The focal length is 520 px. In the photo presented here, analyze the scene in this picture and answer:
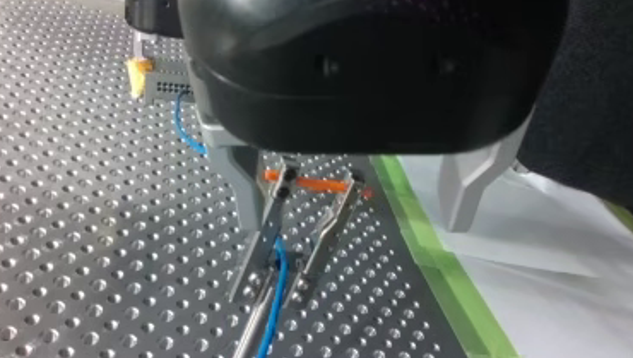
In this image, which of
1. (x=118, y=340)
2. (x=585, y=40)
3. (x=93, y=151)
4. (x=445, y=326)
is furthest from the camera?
(x=585, y=40)

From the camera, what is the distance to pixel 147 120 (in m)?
0.49

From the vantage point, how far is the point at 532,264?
533mm

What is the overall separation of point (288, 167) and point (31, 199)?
26.4 cm

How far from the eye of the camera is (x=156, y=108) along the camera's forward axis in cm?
51.5

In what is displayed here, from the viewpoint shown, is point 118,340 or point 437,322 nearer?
point 118,340

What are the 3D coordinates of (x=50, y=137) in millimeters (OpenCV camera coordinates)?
(-211, -33, 416)

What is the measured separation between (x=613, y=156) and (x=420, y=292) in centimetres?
51.1

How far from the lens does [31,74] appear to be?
484 millimetres

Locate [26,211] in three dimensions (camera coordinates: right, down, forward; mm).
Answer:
(-189, 21, 340)

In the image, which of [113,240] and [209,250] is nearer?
[113,240]

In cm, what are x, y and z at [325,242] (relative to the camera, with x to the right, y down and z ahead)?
(0.3, 2.3, 18.8)

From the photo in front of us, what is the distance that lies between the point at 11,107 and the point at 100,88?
0.09 meters

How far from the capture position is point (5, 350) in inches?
10.16

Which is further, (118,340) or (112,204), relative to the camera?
(112,204)

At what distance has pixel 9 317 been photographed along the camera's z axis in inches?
10.77

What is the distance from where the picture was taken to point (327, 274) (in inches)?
15.60

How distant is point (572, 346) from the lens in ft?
1.43

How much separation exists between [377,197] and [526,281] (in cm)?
16.3

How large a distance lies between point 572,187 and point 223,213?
0.61 meters

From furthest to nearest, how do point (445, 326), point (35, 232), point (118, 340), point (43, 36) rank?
point (43, 36), point (445, 326), point (35, 232), point (118, 340)

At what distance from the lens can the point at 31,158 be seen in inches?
15.32

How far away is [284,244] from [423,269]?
127 mm
